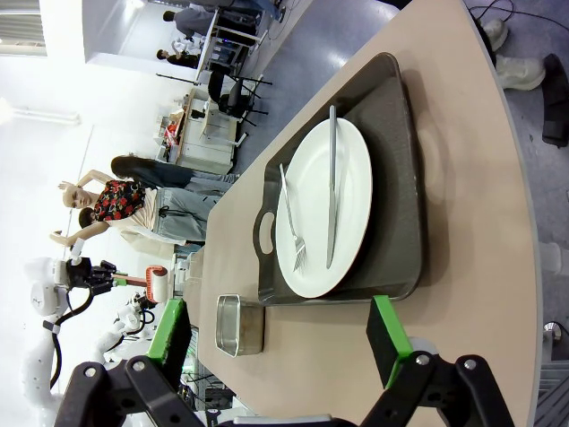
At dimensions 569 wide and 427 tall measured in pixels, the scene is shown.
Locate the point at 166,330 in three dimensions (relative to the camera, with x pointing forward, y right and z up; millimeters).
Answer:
(112, -45, -44)

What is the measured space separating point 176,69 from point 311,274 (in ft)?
16.028

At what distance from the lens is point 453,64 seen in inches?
11.15

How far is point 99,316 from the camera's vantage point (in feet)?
14.388

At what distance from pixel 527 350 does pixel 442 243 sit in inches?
5.06

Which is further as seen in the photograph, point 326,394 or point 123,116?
point 123,116

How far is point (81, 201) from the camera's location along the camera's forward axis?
1726mm

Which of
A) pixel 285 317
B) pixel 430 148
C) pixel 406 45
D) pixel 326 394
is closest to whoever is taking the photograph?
pixel 430 148

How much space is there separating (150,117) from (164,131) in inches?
25.34

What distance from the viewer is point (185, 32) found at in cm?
409.6

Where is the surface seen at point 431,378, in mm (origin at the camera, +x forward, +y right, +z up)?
(84, 45, -50)

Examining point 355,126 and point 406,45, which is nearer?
point 406,45

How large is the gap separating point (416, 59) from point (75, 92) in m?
5.371

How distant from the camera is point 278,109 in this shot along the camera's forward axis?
3238 mm

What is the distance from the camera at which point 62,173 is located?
439.4 centimetres

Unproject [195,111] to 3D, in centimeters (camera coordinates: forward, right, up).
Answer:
(449.3, -130.1, 149.6)

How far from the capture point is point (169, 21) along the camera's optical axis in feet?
14.630

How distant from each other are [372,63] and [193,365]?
6.897 feet

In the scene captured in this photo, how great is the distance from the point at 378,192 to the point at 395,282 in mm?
108

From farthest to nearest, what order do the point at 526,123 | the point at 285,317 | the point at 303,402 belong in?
the point at 526,123 → the point at 285,317 → the point at 303,402

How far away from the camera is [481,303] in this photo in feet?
0.735

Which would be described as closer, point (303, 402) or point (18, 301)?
point (303, 402)

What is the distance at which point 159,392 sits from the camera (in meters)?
0.078
